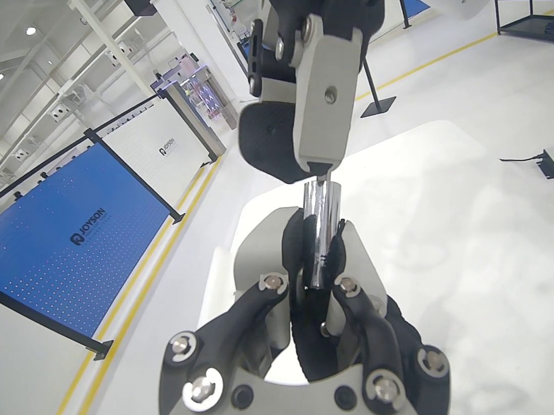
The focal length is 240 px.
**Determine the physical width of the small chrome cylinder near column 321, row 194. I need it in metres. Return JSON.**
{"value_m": 0.015}

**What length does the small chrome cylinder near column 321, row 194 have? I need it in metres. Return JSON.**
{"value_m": 0.051}

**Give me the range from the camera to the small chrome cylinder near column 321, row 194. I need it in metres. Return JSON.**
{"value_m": 0.116}

